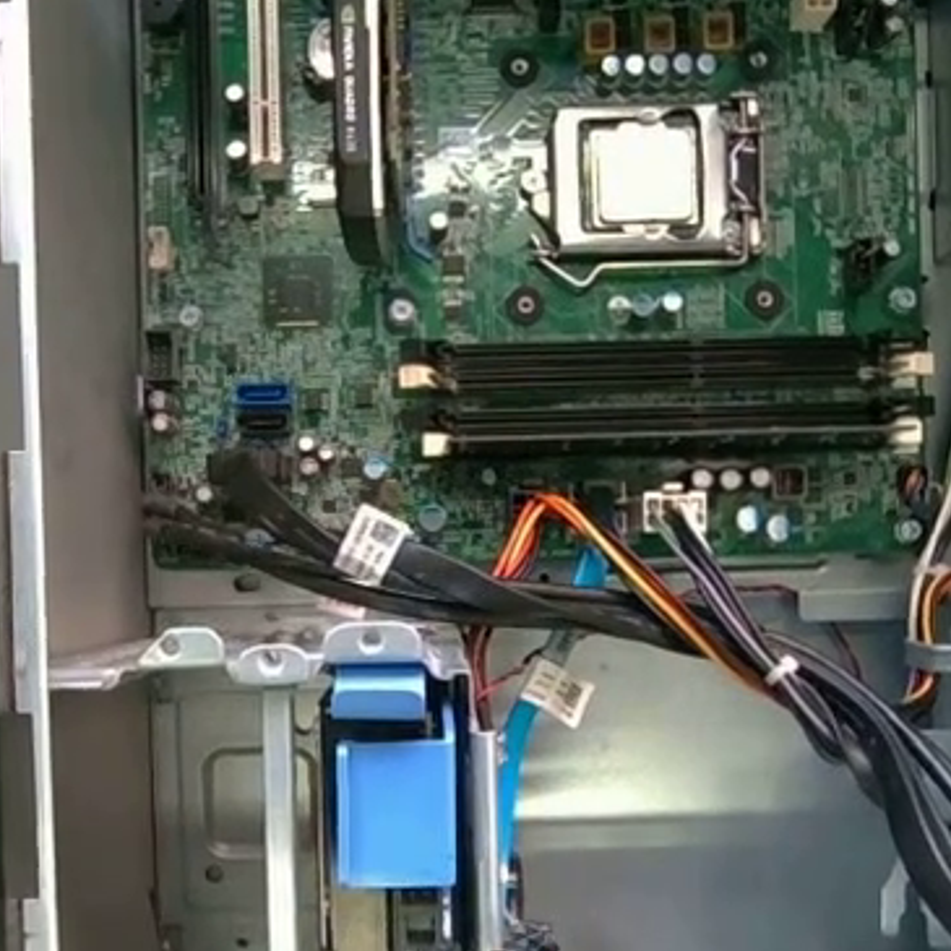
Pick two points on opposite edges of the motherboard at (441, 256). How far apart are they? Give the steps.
Physical span: about 24.4 cm
Edges: (147, 256), (921, 256)
Apparent span = 921 - 147 = 774 px
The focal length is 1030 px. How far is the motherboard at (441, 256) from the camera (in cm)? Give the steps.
Depth = focal length * physical span / apparent span = 1030 * 24.4 / 774 = 32.5 cm
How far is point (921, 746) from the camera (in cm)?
25.7
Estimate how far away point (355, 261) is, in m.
0.295
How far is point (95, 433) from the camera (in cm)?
26.9
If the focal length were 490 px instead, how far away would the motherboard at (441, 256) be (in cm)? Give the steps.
Depth = focal length * physical span / apparent span = 490 * 24.4 / 774 = 15.4 cm
